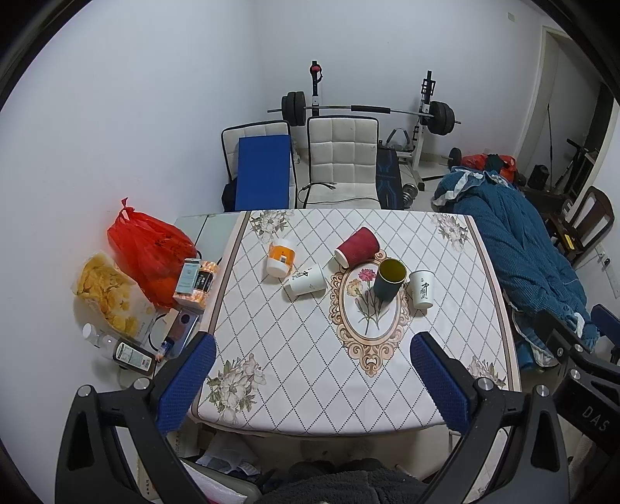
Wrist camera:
How much further away from here is the spot at column 166, row 162 than the spot at column 398, row 287? No need to be exact.
Answer: 8 inches.
Tell me how far into the scene the spot at column 251, row 166 sits, measured from the camera. No need to be exact.
Answer: 47 inches.
Give me the depth of the spot at column 454, row 346. No need to be exact.
Answer: 20 inches.
Determine whether the spot at column 325, row 338 is located at a distance greater than 40 inches from the camera. Return a boolean.
Answer: False
is the spot at column 207, row 246 nearer to camera compared to the spot at column 495, row 223
Return a boolean.
Answer: True
Please estimate how far the spot at column 207, row 246 lies from the spot at column 495, row 223. No need to be exact.
Answer: 66 inches.
